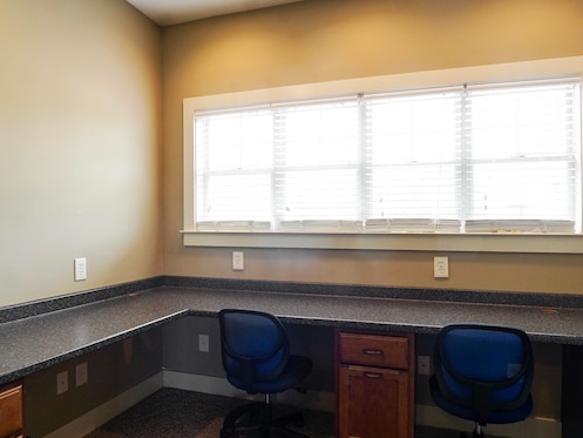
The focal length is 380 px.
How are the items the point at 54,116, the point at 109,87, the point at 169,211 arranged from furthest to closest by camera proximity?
the point at 169,211 > the point at 109,87 > the point at 54,116

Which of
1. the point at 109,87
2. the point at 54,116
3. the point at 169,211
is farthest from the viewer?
the point at 169,211

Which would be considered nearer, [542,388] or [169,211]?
[542,388]

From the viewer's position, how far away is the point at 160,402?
8.97 ft

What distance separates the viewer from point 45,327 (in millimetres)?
1804

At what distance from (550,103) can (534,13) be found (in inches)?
21.1

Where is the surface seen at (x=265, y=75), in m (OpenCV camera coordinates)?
(-0.19, -1.03, 2.74)

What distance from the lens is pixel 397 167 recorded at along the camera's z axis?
97.0 inches

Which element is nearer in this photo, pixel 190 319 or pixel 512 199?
pixel 512 199

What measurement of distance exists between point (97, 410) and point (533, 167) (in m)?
3.06

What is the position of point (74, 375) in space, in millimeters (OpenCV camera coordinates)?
(-1295, 932, 2227)

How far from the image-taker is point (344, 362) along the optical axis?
6.54ft

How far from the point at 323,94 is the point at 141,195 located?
4.89 ft

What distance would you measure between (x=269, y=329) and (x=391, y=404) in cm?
74

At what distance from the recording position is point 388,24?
248cm

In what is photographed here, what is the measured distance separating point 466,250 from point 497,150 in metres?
0.63

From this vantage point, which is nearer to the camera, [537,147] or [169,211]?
[537,147]

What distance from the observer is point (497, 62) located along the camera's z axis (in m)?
2.29

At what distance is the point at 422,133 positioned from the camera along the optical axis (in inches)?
95.2

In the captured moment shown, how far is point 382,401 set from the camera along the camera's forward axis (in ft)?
6.35

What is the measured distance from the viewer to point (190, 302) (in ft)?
7.83

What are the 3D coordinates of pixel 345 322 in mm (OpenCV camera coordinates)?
(280, 539, 1954)

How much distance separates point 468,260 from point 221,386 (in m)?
1.98
